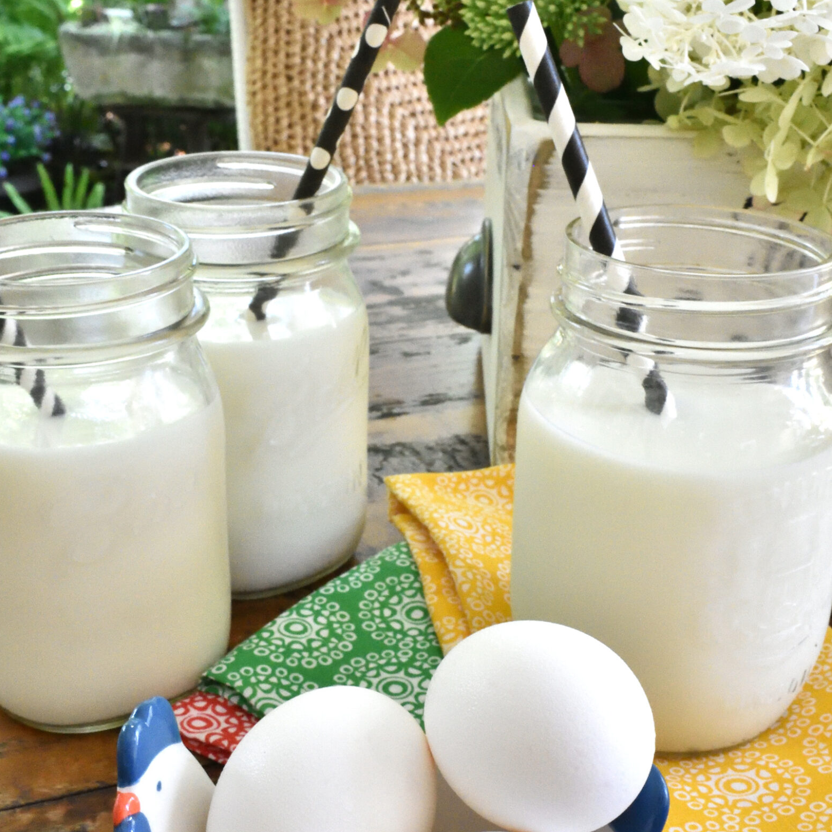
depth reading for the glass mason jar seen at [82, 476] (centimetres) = 40.7
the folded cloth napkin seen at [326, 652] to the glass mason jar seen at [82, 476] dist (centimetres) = 9.0
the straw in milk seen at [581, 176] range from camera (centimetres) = 40.6
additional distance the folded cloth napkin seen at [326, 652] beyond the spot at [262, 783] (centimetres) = 11.2
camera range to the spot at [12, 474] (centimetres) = 40.3
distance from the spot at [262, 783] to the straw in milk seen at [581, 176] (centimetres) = 16.4
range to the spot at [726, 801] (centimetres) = 40.7
